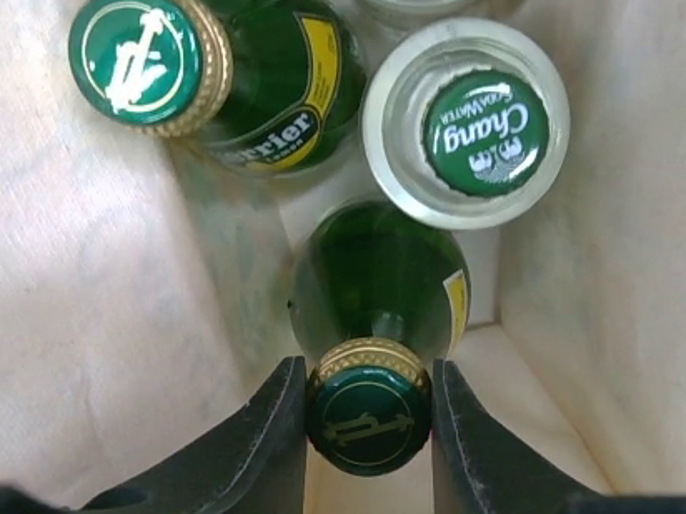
(1) If you stretched a string from the surface at <610, 24> straight to the surface at <165, 213>, how long would it be in inches? Just the number.
Solution: 5.2
(2) Estimate, in the real 3D scene, the distance from the green Perrier bottle located at <220, 67> to the surface at <162, 128>. I need it in inches. Just the number.
Solution: 0.6
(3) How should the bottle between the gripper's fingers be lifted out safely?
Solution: Keep a firm grip just below the cap and lift it slowly straight up, so the glass doesn't knock against its neighbours.
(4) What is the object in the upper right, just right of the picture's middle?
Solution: It's a clear bottle of Chang soda water, seen from above.
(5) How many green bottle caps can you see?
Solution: Three green caps.
(6) What is the Euclidean distance between the surface at <197, 373> and the surface at <230, 145> in inches? Just the number.
Solution: 2.4
